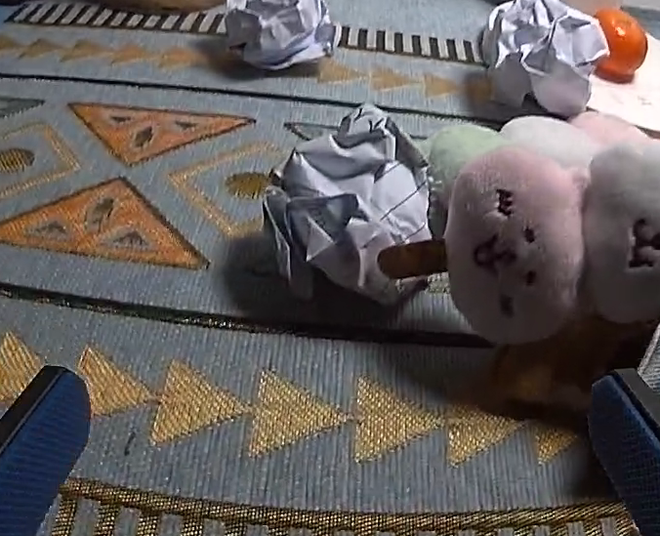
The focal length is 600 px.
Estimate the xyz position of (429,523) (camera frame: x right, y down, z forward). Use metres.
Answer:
(0.025, 0.067, 0.144)

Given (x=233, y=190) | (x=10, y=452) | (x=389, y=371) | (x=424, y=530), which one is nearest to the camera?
(x=10, y=452)

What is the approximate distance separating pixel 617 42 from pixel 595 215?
0.631 ft

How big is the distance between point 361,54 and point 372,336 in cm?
18.3

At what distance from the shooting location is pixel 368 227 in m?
0.166

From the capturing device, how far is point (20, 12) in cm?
30.6

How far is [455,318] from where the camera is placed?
0.629 ft

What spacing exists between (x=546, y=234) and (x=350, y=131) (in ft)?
0.220

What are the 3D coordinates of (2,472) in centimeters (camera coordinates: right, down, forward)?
(-4.9, 3.2, 7.8)

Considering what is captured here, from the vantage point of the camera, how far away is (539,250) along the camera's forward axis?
0.147 m

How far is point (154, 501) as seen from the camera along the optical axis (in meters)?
0.139

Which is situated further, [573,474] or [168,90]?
[168,90]

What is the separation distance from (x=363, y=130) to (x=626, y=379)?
110 mm

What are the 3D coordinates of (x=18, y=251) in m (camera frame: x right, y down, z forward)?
(-0.107, -0.003, 0.187)

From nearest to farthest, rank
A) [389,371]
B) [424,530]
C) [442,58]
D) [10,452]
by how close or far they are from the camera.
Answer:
[10,452]
[424,530]
[389,371]
[442,58]

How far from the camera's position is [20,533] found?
0.080 metres

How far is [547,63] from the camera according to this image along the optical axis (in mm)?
233

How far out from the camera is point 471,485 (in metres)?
0.152

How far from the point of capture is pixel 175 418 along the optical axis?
156 mm

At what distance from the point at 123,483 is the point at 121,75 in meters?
0.201

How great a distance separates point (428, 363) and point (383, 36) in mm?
219

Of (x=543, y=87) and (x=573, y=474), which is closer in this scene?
(x=573, y=474)

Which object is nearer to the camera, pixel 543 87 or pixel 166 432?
pixel 166 432
